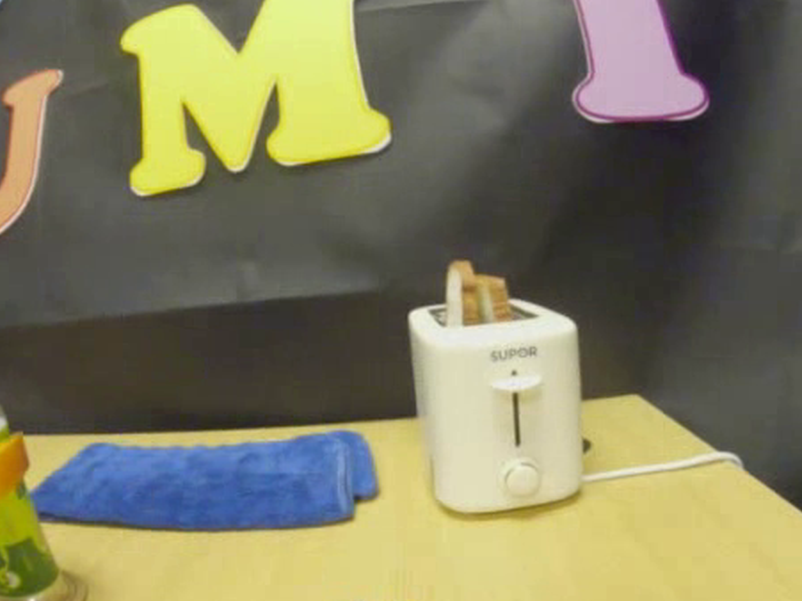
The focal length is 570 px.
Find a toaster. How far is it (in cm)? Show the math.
Position in the image: (493, 367)
Endpoints: (418, 412), (581, 398)
Size in the image = sqrt((581 - 418)^2 + (412 - 398)^2) = 164 px
Physical size: about 12.5 cm
Distance from the camera = focal length * physical size / size in the image = 570 * 12.5 / 164 = 43.4 cm
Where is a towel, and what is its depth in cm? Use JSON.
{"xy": [287, 482], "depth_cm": 50.1}
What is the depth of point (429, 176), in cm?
59.5
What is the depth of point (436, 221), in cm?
60.4
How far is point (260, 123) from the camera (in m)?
0.633
